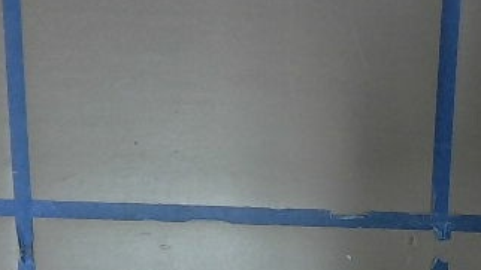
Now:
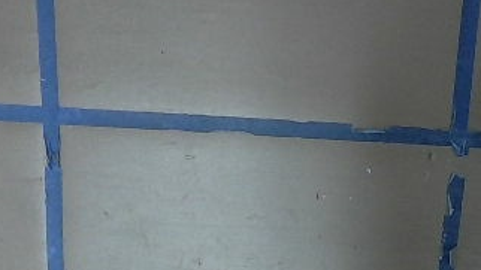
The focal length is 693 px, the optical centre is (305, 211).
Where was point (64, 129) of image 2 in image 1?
[37, 221]
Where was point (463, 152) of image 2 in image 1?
[445, 236]
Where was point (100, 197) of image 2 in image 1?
out of view
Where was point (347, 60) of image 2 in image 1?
[323, 146]
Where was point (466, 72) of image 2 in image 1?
[445, 155]
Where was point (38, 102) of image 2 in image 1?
[10, 195]
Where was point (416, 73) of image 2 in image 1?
[393, 158]
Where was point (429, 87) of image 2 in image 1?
[407, 171]
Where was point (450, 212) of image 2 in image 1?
out of view
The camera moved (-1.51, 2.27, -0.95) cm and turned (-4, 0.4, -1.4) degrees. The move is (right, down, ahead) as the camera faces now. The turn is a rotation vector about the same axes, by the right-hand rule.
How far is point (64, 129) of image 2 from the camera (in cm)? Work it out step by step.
Same point in image 1: (37, 221)
Lens distortion: small
Without the rotation = (37, 221) rotated by (4, -0.4, 1.4) degrees = (31, 166)
Parallax in y = 166 - 129 = 37 px
Pixels from centre = 166 - 211 = -45 px
Depth = (focal length × move down - pixels from centre × move ahead) / parallax = (693 × 2.27 - (-45) × (-0.95)) / 37 = (1573.11 - 42.75) / 37 = 1530.36 / 37 = 41.4 cm
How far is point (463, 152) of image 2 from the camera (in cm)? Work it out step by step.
Same point in image 1: (445, 236)
Lens distortion: small
Without the rotation = (445, 236) rotated by (4, -0.4, 1.4) degrees = (440, 191)
Parallax in y = 191 - 152 = 39 px
Pixels from centre = 191 - 211 = -20 px
Depth = (focal length × move down - pixels from centre × move ahead) / parallax = (693 × 2.27 - (-20) × (-0.95)) / 39 = (1573.11 - 19) / 39 = 1554.11 / 39 = 39.8 cm
